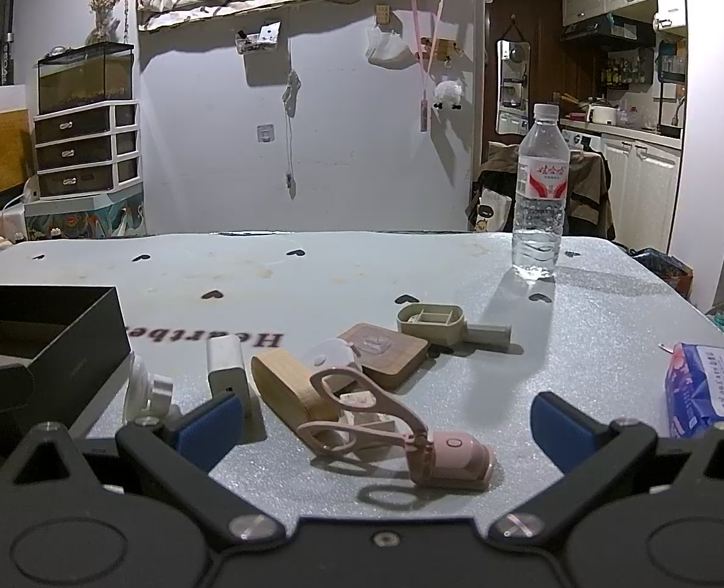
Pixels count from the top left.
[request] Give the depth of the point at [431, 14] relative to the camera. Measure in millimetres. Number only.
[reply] 1202
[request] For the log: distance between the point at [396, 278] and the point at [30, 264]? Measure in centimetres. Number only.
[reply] 65.8
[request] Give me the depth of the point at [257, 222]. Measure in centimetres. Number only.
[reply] 150.6
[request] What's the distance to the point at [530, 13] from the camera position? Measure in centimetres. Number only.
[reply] 292.4
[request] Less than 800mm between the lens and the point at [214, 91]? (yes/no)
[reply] no
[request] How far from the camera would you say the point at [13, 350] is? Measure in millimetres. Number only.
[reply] 391
